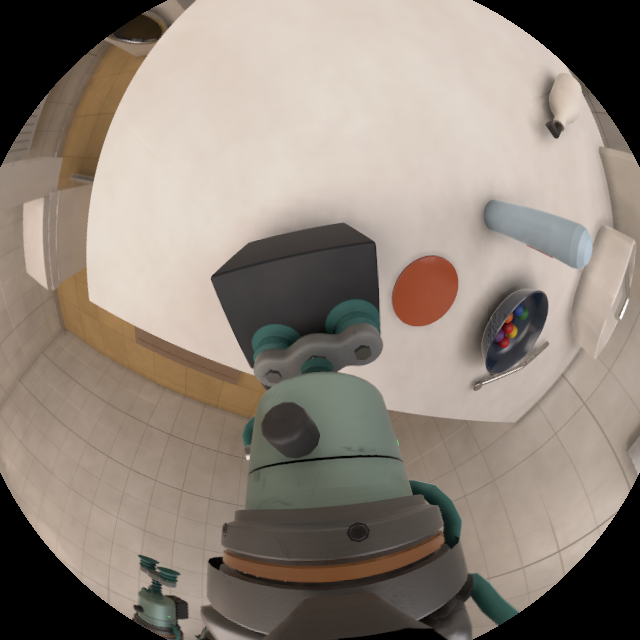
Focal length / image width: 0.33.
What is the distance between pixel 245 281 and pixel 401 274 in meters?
0.183

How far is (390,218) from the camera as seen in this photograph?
0.197 metres

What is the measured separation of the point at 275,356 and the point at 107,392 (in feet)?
6.649

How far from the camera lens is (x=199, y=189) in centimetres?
16.4

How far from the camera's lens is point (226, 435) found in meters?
1.445

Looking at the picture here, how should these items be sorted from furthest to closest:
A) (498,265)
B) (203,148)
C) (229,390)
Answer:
(229,390) > (498,265) > (203,148)

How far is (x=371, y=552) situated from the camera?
0.066ft

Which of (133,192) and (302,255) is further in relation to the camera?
(133,192)

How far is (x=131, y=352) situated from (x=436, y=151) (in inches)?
79.26

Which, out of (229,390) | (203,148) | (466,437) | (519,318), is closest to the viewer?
(203,148)

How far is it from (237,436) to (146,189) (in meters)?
1.804

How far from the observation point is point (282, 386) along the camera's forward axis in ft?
0.216

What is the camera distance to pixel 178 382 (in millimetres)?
1420

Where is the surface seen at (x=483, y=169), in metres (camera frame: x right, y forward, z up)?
(0.199, 0.158, 0.183)

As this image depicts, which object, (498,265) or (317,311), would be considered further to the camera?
(498,265)

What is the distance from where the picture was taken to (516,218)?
0.140 meters

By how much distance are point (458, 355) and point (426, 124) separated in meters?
0.350

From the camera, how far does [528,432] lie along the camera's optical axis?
58.0 centimetres

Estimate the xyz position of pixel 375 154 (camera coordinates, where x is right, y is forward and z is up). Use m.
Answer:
(0.054, 0.160, 0.161)

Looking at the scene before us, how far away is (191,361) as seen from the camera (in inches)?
50.05

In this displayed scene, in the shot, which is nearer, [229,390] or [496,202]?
[496,202]

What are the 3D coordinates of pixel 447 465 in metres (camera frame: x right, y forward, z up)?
(0.775, 0.922, -0.884)

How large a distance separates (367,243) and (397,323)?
0.627 ft
